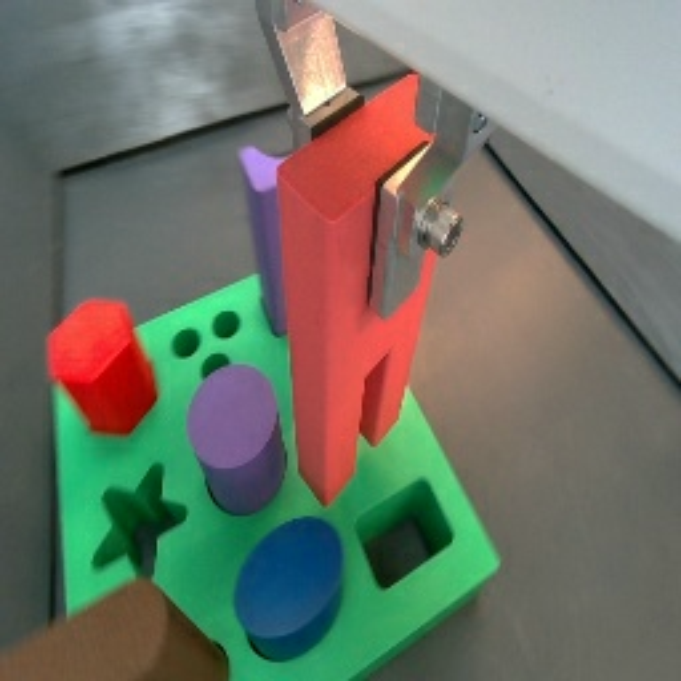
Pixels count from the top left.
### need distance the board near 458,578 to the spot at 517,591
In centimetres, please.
My estimate is 7cm.

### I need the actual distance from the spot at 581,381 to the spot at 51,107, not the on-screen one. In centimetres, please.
Looks like 60cm.

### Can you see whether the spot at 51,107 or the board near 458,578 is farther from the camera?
The spot at 51,107, by depth.

